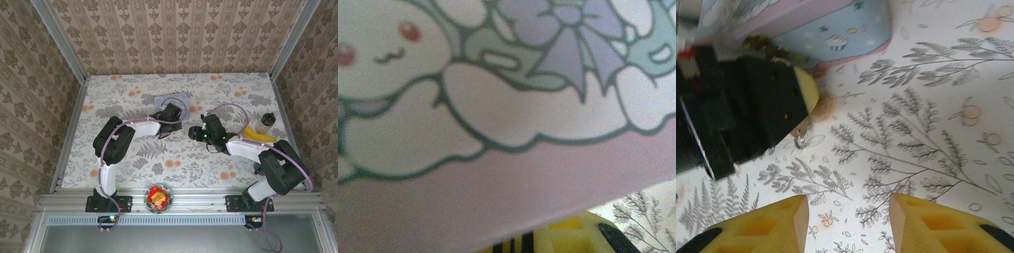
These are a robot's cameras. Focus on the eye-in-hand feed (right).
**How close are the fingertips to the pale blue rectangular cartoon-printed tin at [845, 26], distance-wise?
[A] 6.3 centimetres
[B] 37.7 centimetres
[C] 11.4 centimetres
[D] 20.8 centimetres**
C

